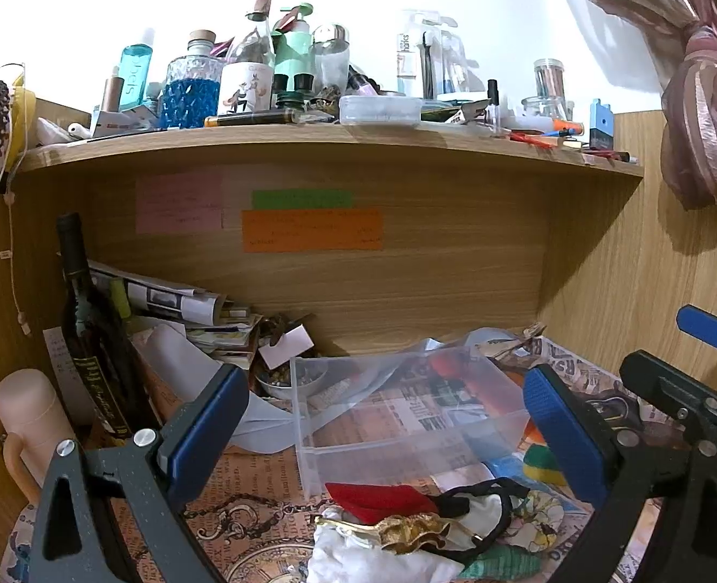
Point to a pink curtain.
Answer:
(710,129)

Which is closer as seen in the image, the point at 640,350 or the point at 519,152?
the point at 640,350

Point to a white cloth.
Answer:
[370,561]

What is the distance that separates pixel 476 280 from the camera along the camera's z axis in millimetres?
548

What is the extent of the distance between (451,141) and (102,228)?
514 mm

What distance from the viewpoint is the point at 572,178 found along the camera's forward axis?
44.9 centimetres

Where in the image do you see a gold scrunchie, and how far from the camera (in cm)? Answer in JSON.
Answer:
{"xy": [414, 531], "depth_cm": 16.7}

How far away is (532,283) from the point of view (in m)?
0.571

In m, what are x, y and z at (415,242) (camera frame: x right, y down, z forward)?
(0.088, -0.076, 0.509)

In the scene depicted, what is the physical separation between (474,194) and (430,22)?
289mm

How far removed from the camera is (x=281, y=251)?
0.477 metres

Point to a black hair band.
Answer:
[486, 504]

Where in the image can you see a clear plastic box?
[403, 421]

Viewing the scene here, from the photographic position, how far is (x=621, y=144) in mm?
330

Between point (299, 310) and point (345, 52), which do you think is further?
point (299, 310)

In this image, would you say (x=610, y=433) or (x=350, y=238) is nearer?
(x=610, y=433)

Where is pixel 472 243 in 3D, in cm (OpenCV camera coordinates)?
(18.9, -8.0, 52.6)

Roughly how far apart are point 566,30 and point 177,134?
2.266ft

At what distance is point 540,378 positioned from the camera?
0.308ft

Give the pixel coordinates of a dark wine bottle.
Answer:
[90, 345]

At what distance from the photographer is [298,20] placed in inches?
12.74

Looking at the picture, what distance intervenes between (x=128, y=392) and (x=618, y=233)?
25.89 inches

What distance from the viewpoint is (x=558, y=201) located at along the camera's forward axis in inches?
19.48
